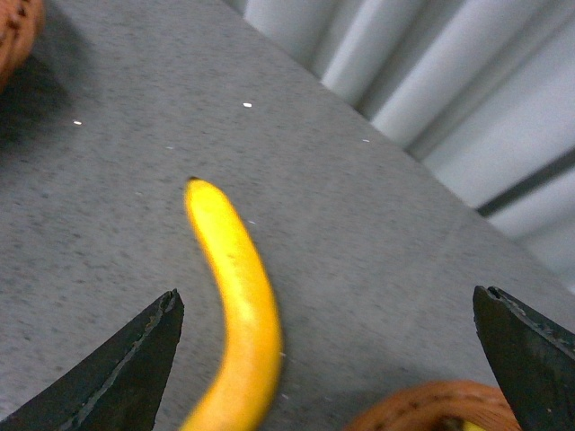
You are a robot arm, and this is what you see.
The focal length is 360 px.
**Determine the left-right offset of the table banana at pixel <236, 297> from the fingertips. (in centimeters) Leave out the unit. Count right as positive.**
-4.1

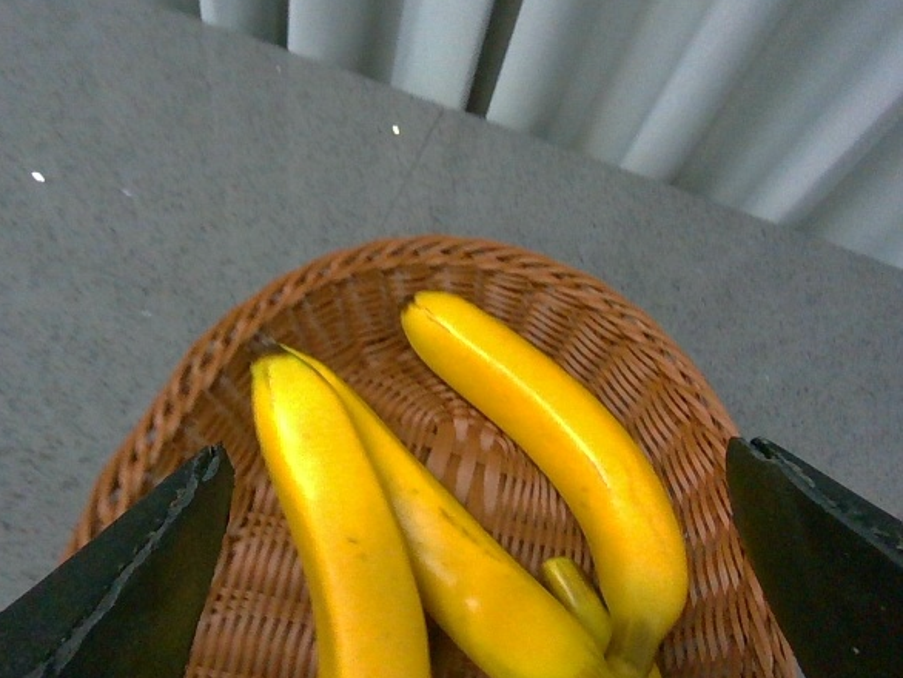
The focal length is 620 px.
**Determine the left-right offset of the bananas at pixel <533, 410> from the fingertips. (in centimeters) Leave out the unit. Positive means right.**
5.0

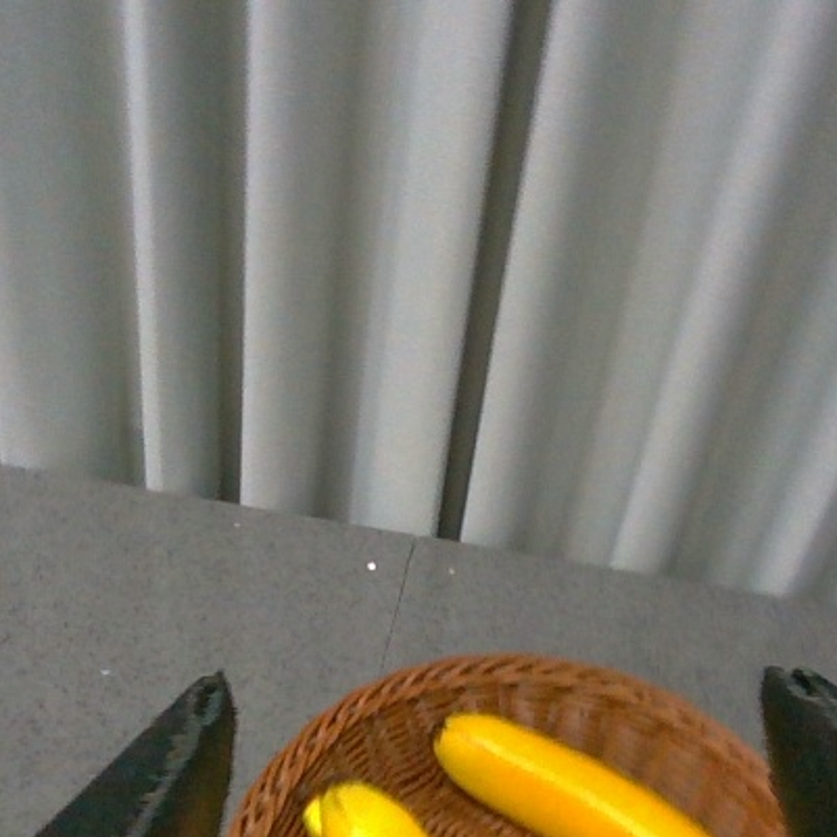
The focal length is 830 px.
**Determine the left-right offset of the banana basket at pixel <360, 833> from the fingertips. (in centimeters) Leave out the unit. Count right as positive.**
-2.4

